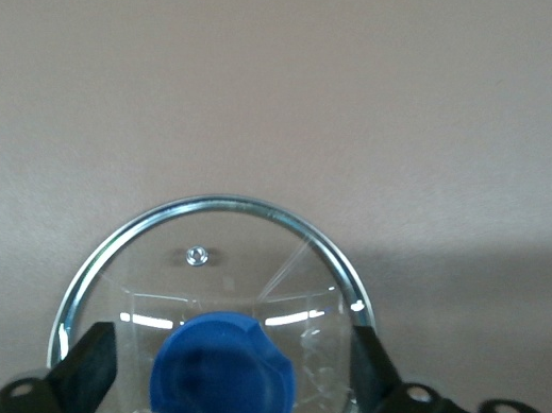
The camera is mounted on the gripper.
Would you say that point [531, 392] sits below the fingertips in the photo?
Yes.
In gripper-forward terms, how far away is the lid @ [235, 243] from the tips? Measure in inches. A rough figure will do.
Looks like 3 inches.
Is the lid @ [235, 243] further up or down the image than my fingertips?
In the image, the lid @ [235, 243] appears further up.
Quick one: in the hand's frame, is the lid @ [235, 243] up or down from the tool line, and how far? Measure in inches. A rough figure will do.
Move the gripper 1 inch up.
